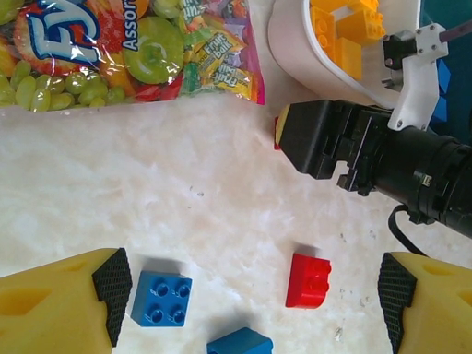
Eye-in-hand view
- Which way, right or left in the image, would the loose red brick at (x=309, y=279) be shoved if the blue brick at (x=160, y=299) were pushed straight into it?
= right
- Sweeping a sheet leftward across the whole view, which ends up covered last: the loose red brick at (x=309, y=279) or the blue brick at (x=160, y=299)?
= the blue brick
